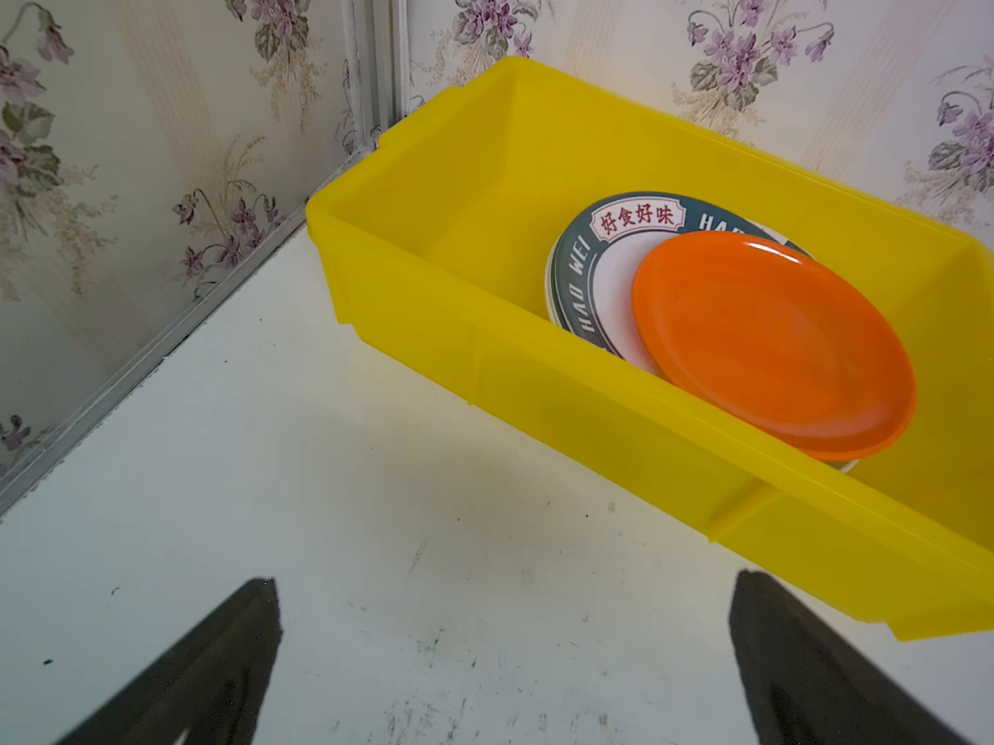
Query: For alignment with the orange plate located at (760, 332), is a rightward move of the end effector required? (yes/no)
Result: yes
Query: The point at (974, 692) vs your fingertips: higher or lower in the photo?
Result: lower
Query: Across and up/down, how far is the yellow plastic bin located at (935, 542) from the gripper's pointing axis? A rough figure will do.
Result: 16 cm to the right, then 5 cm down
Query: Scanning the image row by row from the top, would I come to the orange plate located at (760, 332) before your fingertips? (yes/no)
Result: yes
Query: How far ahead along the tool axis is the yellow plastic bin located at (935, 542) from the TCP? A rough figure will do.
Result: 6 cm
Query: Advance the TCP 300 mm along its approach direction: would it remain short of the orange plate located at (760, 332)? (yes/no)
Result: no
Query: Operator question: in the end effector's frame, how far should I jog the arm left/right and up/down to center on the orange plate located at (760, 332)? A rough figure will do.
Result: 15 cm to the right, then 3 cm down
